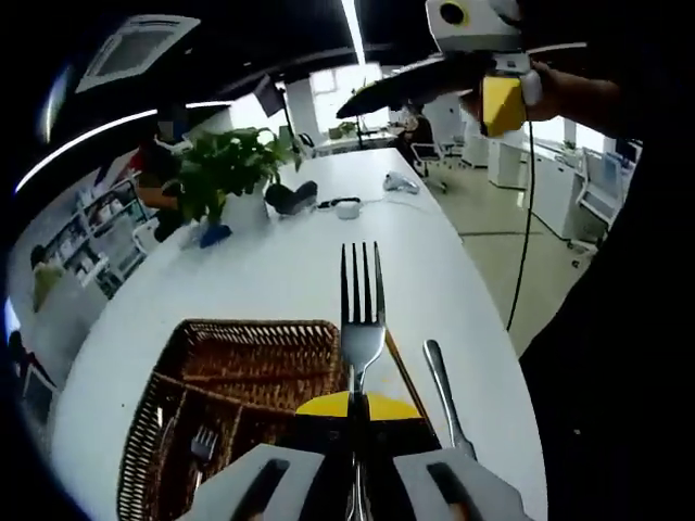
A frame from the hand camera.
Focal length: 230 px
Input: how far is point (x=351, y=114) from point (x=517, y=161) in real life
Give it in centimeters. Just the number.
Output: 341.9
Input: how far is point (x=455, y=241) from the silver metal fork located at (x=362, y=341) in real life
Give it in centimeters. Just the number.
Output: 34.3
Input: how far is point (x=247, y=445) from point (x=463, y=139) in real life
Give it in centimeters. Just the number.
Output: 468.1
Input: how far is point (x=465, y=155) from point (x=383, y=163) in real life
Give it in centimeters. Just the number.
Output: 355.2
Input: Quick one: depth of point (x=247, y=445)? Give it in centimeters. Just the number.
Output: 15.4
